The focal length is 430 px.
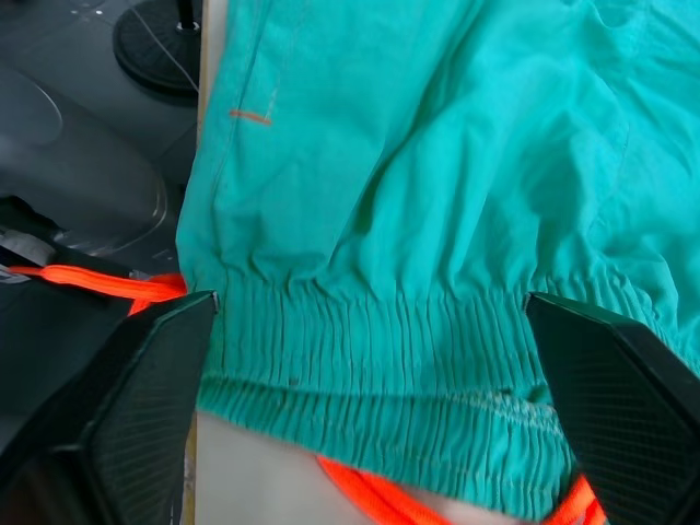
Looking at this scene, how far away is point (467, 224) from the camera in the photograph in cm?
12.4

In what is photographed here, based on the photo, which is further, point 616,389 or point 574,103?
point 574,103

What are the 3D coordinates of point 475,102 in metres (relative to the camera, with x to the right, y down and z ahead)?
(0.040, -0.051, 0.138)

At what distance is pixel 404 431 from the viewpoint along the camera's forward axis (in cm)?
10.9

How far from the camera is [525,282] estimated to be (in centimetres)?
11.9

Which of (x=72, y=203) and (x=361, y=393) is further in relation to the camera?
(x=72, y=203)

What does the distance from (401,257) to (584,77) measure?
115mm

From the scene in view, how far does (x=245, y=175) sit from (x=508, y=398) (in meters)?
0.092

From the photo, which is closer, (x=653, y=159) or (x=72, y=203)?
(x=653, y=159)

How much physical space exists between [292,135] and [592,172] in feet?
0.306

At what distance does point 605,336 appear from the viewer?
73 millimetres

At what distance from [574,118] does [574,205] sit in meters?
0.042

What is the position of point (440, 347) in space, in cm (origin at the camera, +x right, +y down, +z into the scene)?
(2.4, 2.3, 11.4)

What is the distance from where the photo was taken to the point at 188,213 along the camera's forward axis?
116 millimetres

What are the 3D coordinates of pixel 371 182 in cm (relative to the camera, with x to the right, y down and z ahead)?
(0.6, -2.3, 12.5)

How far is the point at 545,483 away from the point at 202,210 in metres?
0.114

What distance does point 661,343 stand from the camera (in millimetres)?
68

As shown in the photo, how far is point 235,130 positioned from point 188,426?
7.9cm

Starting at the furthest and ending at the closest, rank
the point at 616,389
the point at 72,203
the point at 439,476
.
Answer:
1. the point at 72,203
2. the point at 439,476
3. the point at 616,389

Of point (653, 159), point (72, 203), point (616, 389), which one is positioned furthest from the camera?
point (72, 203)

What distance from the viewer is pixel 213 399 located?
0.106 m

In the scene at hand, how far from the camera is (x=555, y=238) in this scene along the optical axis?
12.4 centimetres

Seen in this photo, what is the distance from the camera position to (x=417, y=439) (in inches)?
4.27
